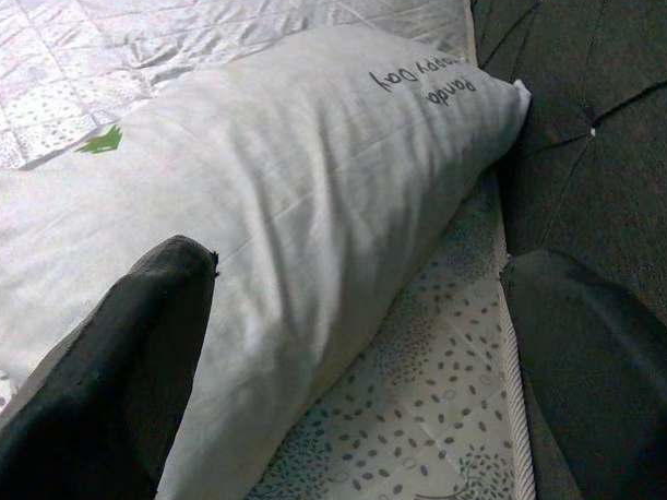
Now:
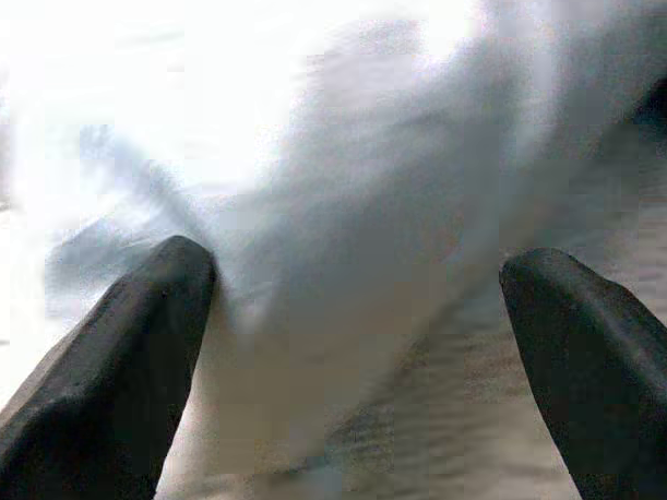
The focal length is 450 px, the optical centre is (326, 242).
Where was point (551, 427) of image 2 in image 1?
on the gripper
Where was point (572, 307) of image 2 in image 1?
on the gripper
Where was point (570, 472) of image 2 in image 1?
on the gripper
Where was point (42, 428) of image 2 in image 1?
on the gripper
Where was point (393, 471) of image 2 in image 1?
out of view
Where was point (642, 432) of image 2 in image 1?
on the gripper
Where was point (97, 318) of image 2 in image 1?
on the gripper
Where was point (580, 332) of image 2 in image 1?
on the gripper
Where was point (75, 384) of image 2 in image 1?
on the gripper
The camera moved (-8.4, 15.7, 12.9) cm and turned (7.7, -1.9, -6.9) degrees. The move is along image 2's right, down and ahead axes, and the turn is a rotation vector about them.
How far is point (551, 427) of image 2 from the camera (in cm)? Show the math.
Same point in image 1: it moves with the camera, so can't triangulate
Depth by eye ≈ 8.3 cm
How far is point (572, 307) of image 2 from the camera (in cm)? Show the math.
Same point in image 1: it moves with the camera, so can't triangulate
Depth by eye ≈ 7.5 cm
